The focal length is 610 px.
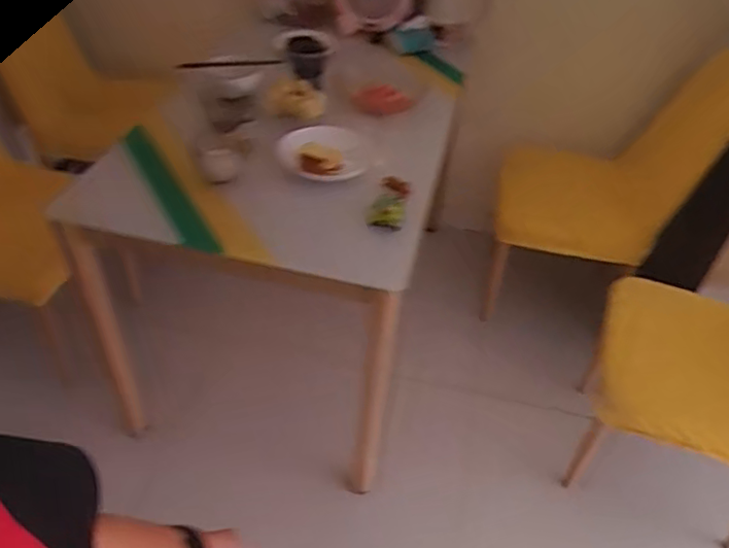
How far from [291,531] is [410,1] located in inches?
56.38

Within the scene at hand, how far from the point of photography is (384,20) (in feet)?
5.985

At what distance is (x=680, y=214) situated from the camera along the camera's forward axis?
155.9 cm

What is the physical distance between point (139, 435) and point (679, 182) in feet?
5.309

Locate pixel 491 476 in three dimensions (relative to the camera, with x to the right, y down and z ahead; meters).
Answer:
(0.341, 0.543, 1.631)

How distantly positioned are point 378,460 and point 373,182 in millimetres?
746

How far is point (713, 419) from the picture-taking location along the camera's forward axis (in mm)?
1274

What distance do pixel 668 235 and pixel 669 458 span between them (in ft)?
1.856

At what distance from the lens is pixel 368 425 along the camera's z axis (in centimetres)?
160.5

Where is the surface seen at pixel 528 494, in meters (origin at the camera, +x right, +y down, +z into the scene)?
(0.436, 0.586, 1.611)

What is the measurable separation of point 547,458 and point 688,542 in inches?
14.53

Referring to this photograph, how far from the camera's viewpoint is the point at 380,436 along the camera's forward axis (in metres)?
1.602

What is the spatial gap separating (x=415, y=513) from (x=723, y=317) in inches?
34.76

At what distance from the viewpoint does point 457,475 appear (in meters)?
1.630

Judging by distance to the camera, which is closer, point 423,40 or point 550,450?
point 550,450

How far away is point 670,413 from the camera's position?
132.3 cm

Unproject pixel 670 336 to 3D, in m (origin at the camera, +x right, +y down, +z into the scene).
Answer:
(0.729, 0.148, 1.445)

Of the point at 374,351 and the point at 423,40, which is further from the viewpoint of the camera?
the point at 423,40

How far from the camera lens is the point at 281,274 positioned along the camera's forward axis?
3.616 ft

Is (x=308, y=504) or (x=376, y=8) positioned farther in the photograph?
(x=376, y=8)

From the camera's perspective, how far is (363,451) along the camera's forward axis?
158.7 cm
